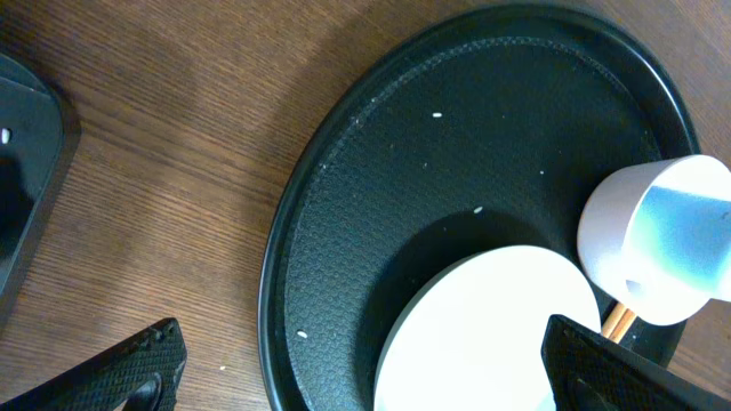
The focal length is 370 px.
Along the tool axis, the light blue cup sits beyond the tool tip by 131 mm.
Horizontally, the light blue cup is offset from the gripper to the right.
